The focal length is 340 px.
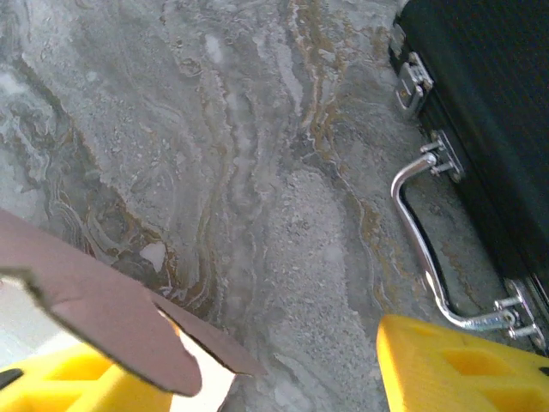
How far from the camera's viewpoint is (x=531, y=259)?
0.513ft

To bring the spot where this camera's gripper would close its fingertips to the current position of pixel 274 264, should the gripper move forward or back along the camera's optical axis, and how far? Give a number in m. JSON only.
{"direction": "forward", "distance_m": 0.133}

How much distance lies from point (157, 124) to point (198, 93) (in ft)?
0.14

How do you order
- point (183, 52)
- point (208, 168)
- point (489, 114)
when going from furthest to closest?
point (183, 52) > point (208, 168) > point (489, 114)

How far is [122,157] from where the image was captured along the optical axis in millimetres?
269

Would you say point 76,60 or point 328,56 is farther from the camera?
point 76,60

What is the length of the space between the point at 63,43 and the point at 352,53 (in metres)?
0.27

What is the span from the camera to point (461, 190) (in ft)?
0.66

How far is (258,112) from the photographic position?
10.30 inches

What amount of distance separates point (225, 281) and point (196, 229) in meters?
0.04

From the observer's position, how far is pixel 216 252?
9.25 inches

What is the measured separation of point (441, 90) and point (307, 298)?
147 millimetres

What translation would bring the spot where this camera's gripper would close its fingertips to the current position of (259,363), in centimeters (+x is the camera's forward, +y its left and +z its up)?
(11.6, 1.1, -6.3)

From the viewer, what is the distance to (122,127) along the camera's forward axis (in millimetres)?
277

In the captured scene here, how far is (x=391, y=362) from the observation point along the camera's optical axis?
3.31 inches

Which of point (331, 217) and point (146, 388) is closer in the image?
point (146, 388)

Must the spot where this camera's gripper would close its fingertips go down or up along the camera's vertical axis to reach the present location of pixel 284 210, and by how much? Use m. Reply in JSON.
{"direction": "up", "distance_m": 0.032}

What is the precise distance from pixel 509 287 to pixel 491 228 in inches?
1.28

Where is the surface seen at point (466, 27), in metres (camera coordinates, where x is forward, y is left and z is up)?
(0.183, -0.105, 0.099)

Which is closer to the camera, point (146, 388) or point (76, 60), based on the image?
point (146, 388)

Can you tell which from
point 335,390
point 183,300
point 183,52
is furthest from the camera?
point 183,52

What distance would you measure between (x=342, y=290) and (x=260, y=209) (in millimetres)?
78

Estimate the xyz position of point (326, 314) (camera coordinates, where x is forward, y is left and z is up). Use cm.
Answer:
(21.3, -3.2, -6.9)

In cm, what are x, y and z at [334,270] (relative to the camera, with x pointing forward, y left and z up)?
(22.0, -3.9, -4.2)

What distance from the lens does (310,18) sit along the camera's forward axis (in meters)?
0.28

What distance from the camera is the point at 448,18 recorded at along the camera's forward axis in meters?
0.19

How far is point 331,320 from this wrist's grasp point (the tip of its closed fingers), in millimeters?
128
